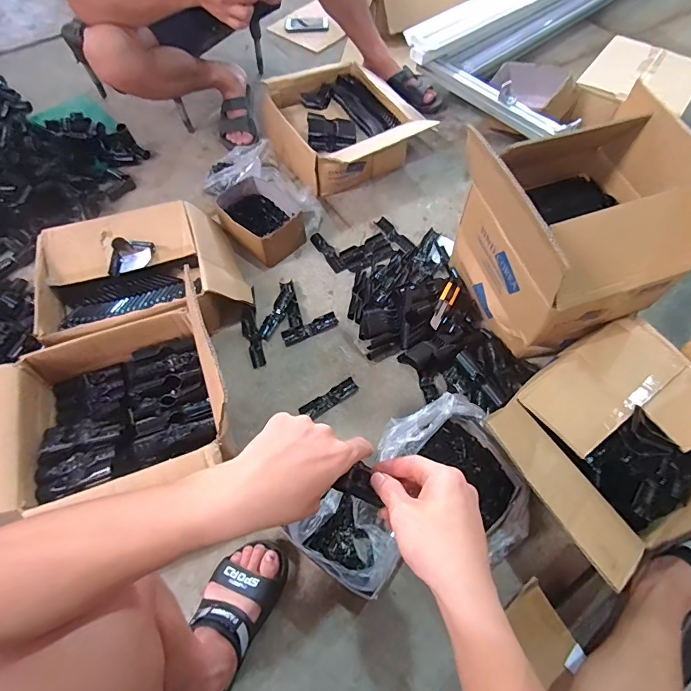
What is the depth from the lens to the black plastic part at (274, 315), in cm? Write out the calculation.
Edge pixels: (292, 281), (263, 340)
True size across the view: about 15.0 cm
Apparent size = sqrt((292 - 263)^2 + (340 - 281)^2) = 66 px
Focal length: about 430 px
Distance = focal length * true size / apparent size = 430 * 15.0 / 66 = 97.7 cm
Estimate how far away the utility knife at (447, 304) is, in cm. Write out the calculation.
Edge pixels: (457, 276), (432, 329)
True size across the view: about 12.9 cm
Apparent size = sqrt((457 - 432)^2 + (329 - 276)^2) = 59 px
Distance = focal length * true size / apparent size = 430 * 12.9 / 59 = 94.0 cm
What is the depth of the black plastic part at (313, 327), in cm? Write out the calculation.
Edge pixels: (283, 340), (337, 318)
True size across the view: about 13.2 cm
Apparent size = sqrt((337 - 283)^2 + (340 - 318)^2) = 58 px
Distance = focal length * true size / apparent size = 430 * 13.2 / 58 = 97.9 cm
